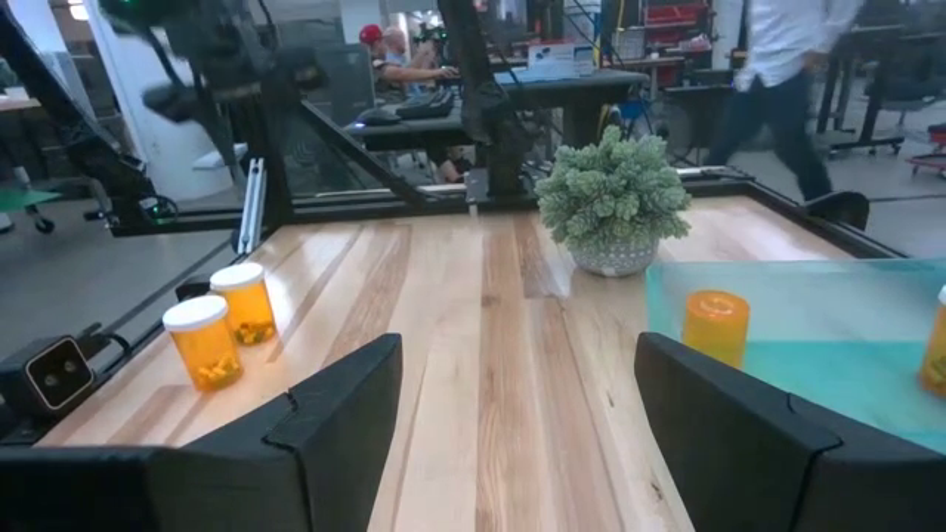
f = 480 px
Is the pill bottle near (195,318) still farther away than 500 mm along the line the tool tip is pointing?
Answer: no
Is the target, the pill bottle near (195,318), left or right of where the fingers are?
Answer: left
